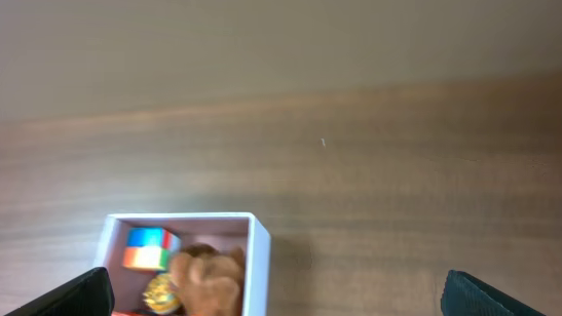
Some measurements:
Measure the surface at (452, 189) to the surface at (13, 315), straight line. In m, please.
Estimated: 0.465m.
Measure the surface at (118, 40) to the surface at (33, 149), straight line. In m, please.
Estimated: 0.325m.
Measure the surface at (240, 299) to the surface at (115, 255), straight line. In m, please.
Estimated: 0.178m.
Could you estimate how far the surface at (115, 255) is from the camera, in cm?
Roughly 41.8cm.
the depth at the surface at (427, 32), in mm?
Maybe 447mm.
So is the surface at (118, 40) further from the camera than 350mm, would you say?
Yes
